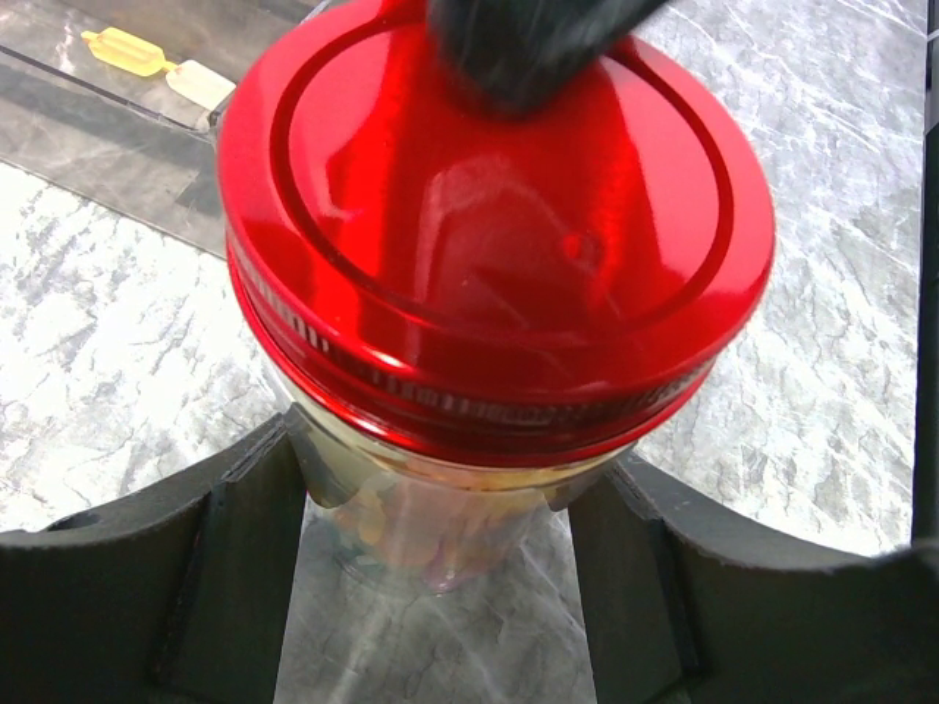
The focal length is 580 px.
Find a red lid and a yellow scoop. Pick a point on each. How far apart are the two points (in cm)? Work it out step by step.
Red lid: pixel (501, 292), depth ≈ 5.8 cm
Yellow scoop: pixel (115, 47), depth ≈ 23.7 cm
Offset across the image ≈ 19.4 cm
Depth offset = 23.7 - 5.8 = 17.9 cm
Straight-line distance = √(offset across the image² + depth offset²) = √(19.4² + 17.9²) = 26.4 cm
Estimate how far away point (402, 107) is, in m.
0.07
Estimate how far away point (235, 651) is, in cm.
9.5
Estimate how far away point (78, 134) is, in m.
0.21
